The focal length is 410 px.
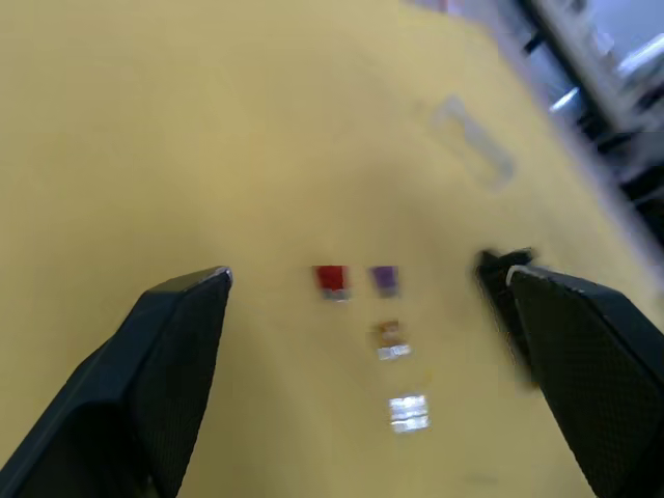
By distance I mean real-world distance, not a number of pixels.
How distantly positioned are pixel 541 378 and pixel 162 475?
0.253 feet

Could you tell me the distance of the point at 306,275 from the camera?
0.677 ft

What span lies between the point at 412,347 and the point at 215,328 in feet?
0.507

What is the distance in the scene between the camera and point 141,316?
6.7 centimetres

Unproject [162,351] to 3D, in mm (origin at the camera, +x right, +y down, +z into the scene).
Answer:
(-26, 17, 63)

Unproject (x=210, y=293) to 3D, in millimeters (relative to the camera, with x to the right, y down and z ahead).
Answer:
(-25, 10, 86)

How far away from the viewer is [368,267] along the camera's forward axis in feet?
0.765

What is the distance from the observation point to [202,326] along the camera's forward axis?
80mm

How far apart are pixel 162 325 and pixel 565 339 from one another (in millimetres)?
74

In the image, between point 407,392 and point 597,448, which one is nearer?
point 597,448

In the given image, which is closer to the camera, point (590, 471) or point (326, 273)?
point (590, 471)

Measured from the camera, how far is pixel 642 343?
0.062 m

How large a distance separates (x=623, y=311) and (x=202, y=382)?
0.078 m

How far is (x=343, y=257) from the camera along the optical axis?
0.226 m

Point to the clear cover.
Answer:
(474,140)

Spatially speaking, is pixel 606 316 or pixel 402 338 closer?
pixel 606 316

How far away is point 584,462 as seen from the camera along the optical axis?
0.237ft

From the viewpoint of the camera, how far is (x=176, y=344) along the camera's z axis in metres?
0.068
